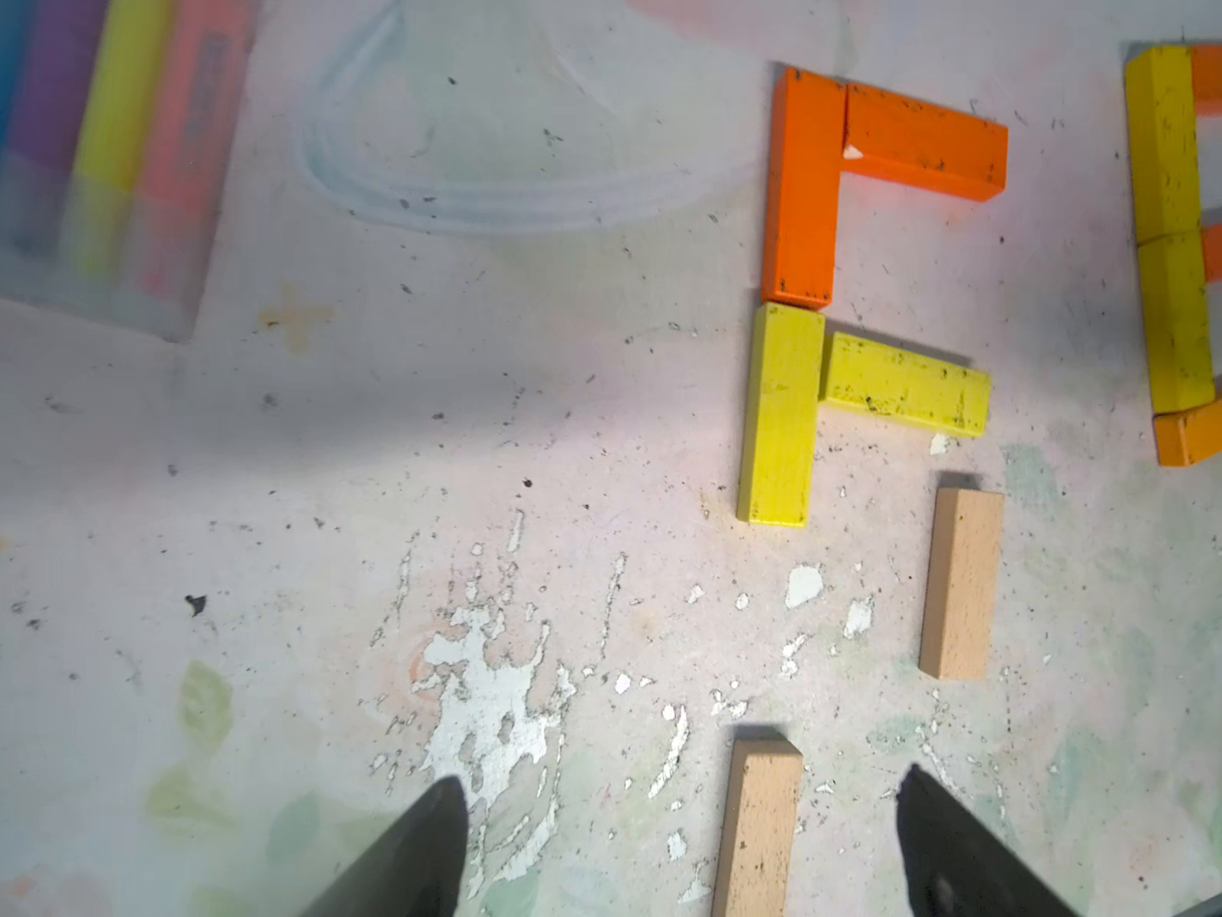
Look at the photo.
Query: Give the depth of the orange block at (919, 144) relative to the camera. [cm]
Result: Somewhere near 23.7 cm.
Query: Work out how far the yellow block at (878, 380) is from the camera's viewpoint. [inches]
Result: Around 9.3 in.
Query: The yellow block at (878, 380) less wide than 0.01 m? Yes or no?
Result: no
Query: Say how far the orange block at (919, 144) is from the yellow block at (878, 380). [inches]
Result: The distance is about 4.1 in.
